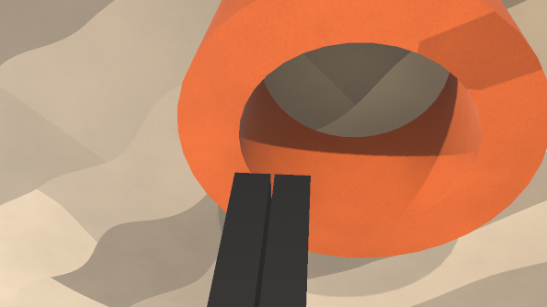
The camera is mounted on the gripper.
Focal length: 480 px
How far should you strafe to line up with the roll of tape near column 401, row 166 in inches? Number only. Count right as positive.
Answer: 1.8
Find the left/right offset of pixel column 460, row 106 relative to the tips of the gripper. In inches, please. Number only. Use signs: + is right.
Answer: 2.5
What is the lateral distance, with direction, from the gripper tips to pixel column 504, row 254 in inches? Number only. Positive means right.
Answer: 4.4
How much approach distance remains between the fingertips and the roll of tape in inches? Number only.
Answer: 1.9
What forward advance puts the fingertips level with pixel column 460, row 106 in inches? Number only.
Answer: 2.0
